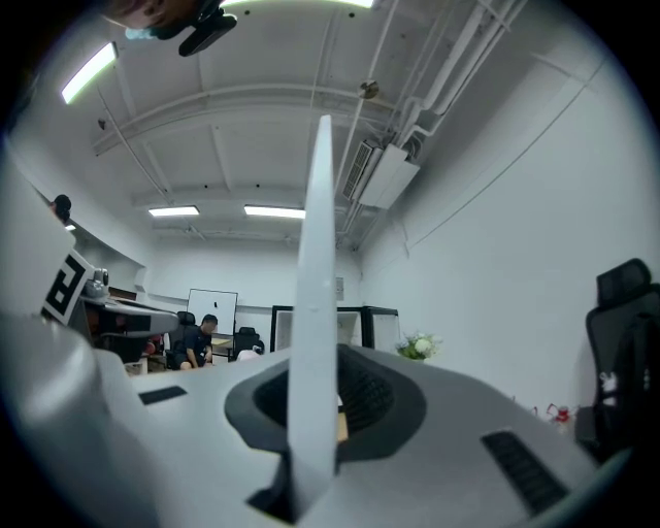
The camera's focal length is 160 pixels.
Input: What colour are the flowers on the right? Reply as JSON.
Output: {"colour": "white"}
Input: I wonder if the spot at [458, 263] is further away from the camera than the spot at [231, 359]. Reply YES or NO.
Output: NO
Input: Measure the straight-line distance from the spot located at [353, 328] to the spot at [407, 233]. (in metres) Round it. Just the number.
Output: 2.0
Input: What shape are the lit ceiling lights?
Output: Long, thin rectangles
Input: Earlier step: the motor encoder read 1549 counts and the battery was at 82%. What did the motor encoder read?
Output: The motor encoder read 1549 counts.
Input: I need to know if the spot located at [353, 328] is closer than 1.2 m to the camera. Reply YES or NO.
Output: YES
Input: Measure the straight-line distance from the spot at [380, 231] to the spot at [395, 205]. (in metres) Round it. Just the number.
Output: 0.6
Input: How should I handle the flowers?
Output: Hold them gently by the stems or their container so the petals aren't crushed.
